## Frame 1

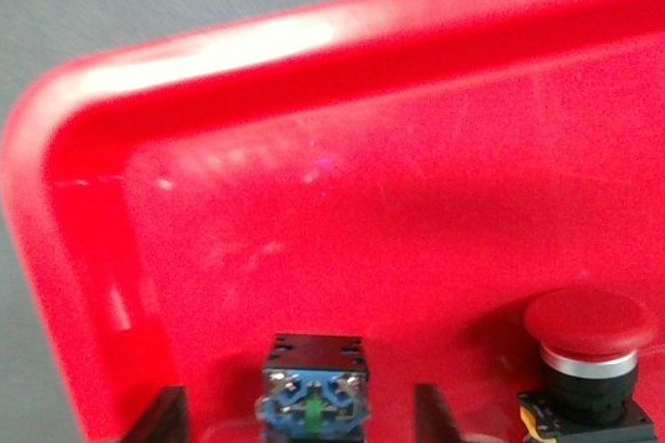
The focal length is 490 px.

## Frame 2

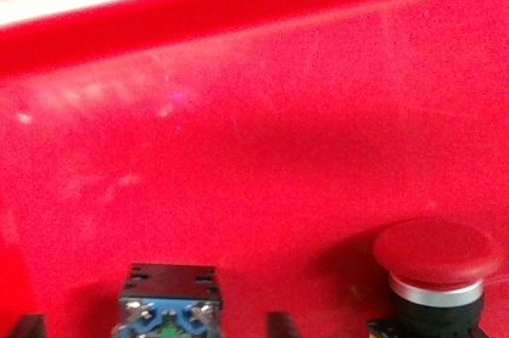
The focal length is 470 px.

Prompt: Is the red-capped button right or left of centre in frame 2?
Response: right

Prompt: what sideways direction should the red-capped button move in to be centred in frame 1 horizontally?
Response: left

